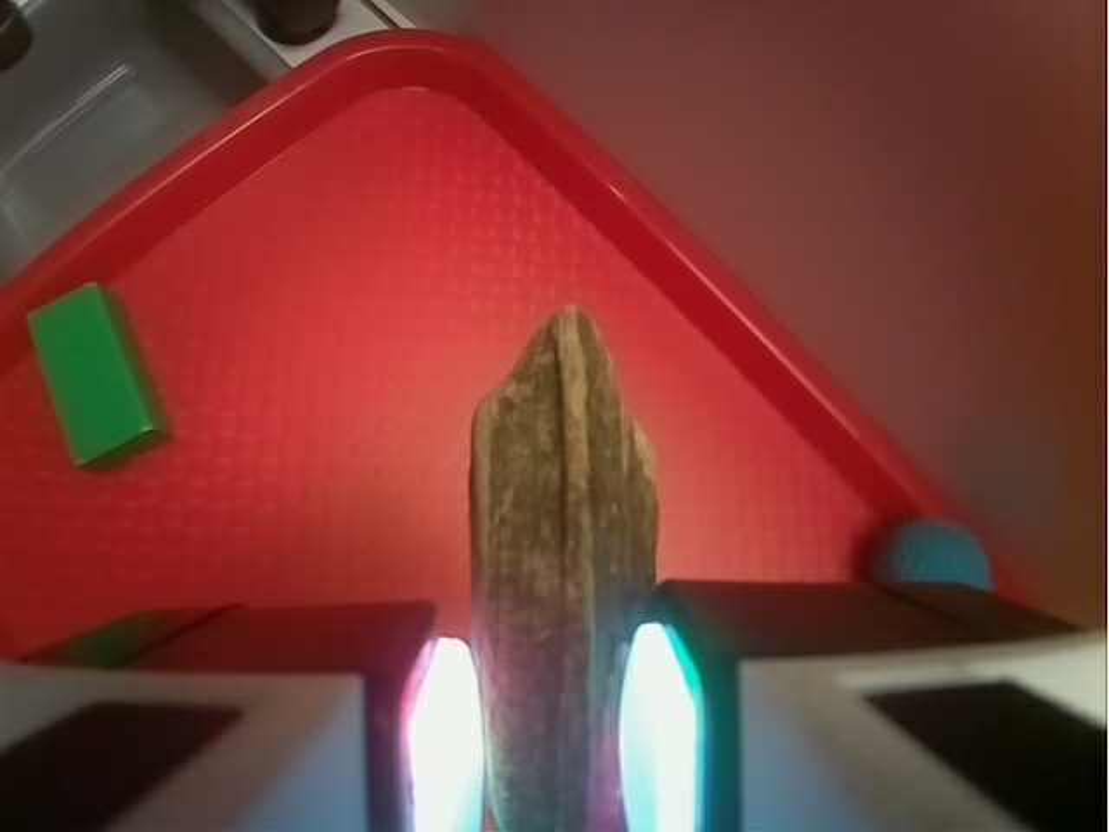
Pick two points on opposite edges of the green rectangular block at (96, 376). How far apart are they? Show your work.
True size ≈ 3.5 cm
Opposite edges: (50, 395), (140, 358)
Size in pixels = √((140 - 50)² + (395 - 358)²) = 97 px
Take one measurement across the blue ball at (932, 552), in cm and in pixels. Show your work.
True size ≈ 4.0 cm
Opposite edges: (879, 548), (984, 557)
Size in pixels = √((984 - 879)² + (557 - 548)²) = 105 px
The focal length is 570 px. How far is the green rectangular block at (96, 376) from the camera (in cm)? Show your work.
Depth = focal length · true size / size in pixels = 570 · 3.5 / 97 = 20.6 cm
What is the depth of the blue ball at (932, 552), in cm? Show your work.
Depth = focal length · true size / size in pixels = 570 · 4.0 / 105 = 21.7 cm
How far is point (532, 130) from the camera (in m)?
0.239
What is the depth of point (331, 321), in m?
0.220
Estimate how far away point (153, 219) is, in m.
0.212
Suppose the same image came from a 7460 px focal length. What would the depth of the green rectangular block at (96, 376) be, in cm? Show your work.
Depth = focal length · true size / size in pixels = 7460 · 3.5 / 97 = 269.2 cm
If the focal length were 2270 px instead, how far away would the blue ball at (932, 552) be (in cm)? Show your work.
Depth = focal length · true size / size in pixels = 2270 · 4.0 / 105 = 86.5 cm
